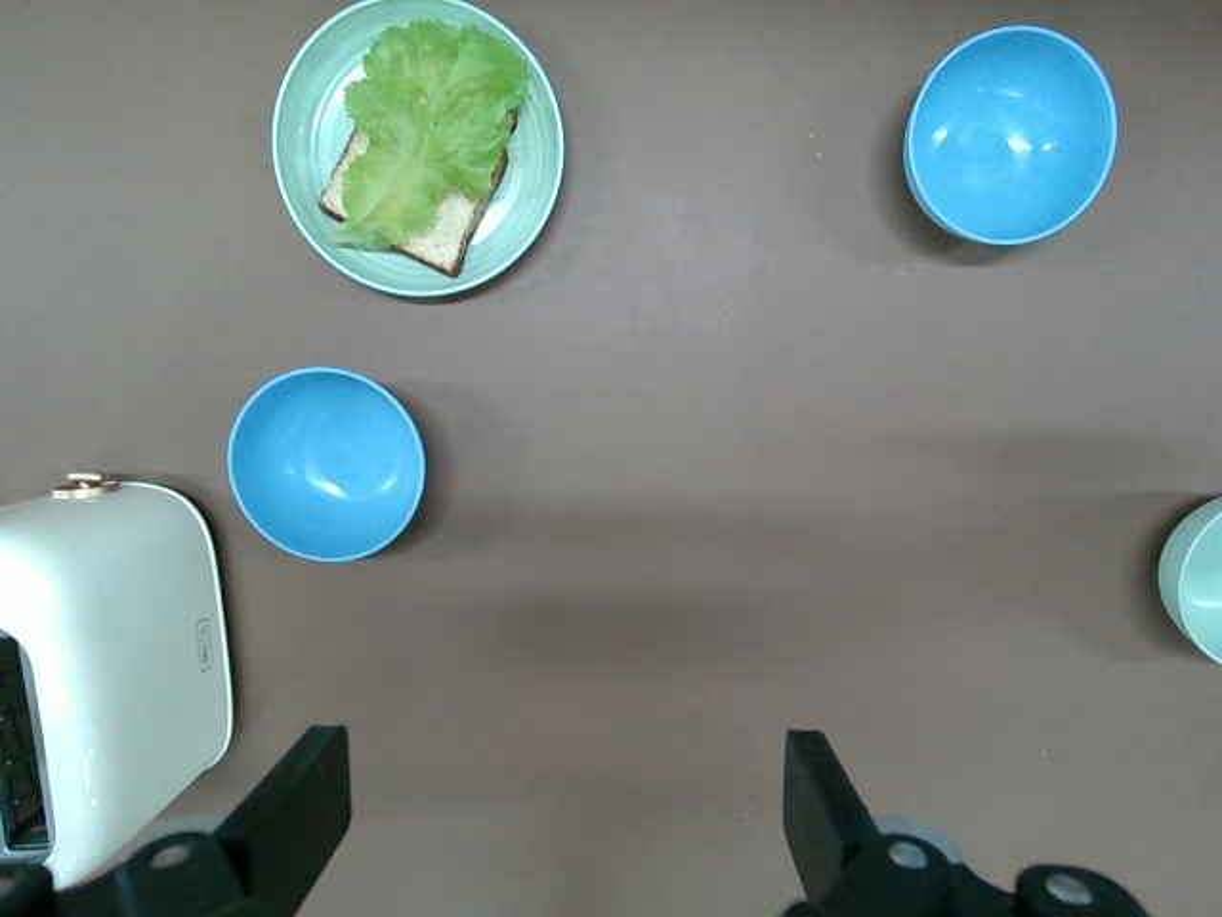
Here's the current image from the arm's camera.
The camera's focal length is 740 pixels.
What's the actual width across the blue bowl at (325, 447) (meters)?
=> Approximately 0.131 m.
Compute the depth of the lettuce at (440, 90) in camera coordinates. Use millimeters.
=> 496 mm, roughly.
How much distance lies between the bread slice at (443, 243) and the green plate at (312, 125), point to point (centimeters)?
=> It comes to 12.3 cm.
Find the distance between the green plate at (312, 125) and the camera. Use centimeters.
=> About 51.0 cm from the camera.
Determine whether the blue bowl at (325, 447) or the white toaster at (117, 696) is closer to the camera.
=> Going with the white toaster.
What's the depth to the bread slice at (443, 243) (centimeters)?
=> About 51.3 cm from the camera.
